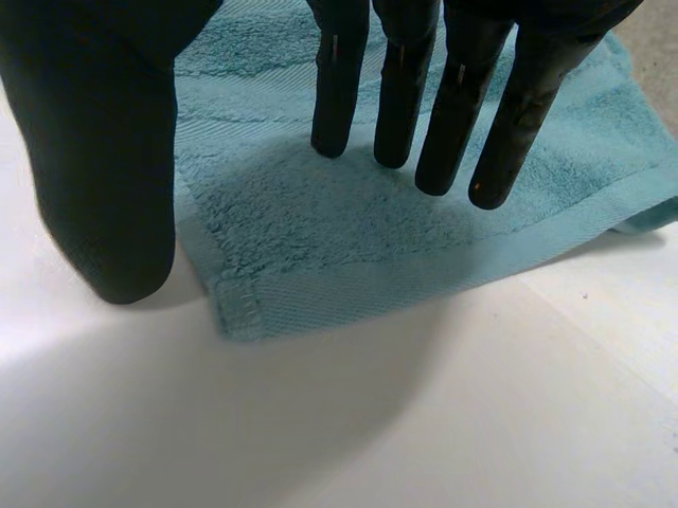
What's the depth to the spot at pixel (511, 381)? 13.5cm
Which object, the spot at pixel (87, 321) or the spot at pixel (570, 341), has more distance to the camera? The spot at pixel (570, 341)
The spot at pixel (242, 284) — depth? 13.2cm
